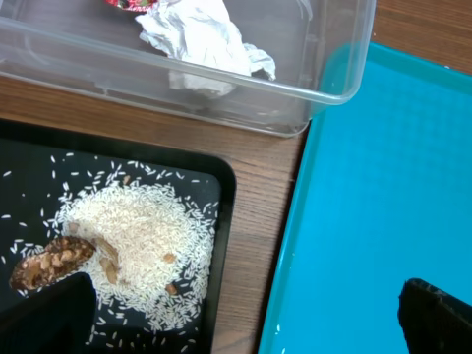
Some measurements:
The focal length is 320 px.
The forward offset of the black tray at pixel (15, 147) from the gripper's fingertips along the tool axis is 19.7 cm.
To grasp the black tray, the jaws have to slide left.
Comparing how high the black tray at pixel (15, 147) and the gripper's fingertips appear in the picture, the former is higher.
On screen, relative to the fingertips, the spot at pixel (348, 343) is lower.
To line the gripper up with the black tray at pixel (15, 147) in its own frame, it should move 21.0 cm left and 2.8 cm down.
